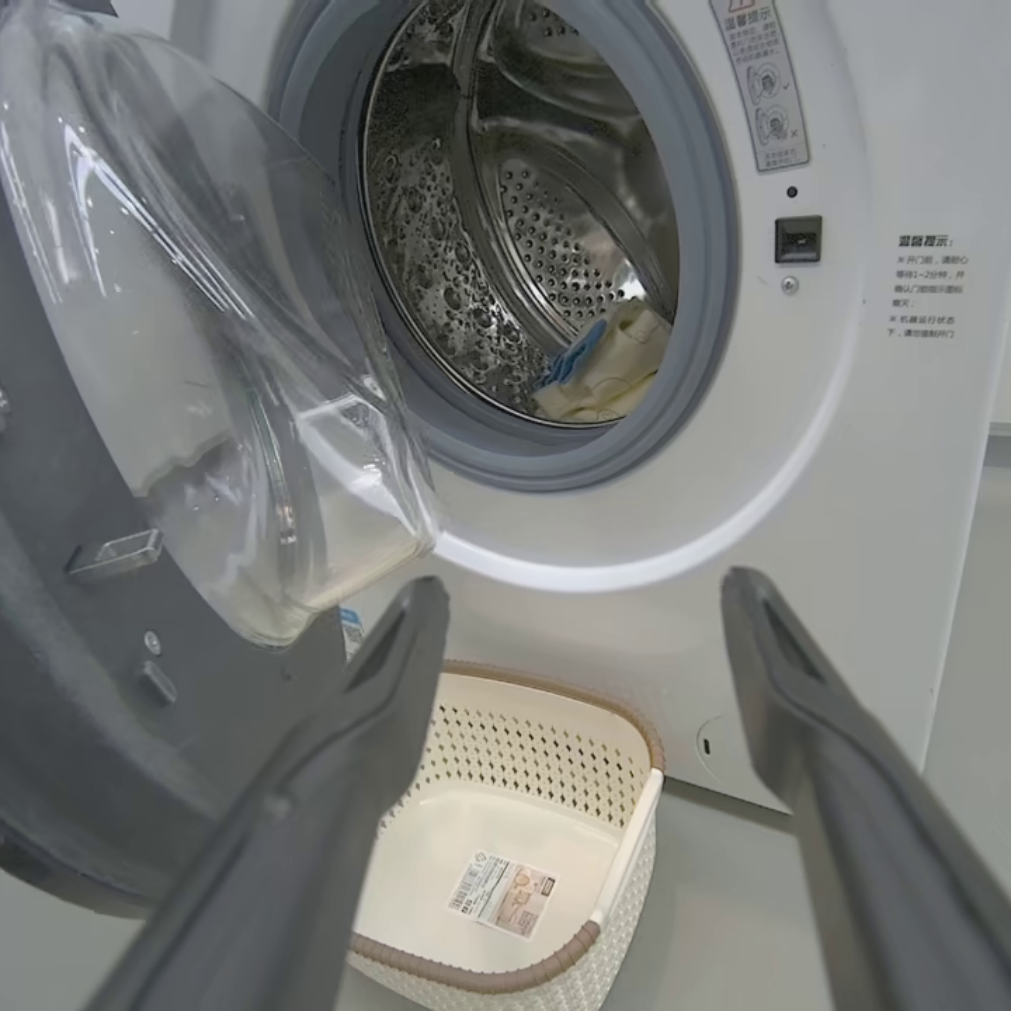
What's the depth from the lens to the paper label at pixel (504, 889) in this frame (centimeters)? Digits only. 54.9
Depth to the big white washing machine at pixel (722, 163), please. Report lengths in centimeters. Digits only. 32.5
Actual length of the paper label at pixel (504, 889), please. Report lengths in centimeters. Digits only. 7.2
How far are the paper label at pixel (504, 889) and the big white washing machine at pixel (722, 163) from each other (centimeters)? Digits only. 53.6
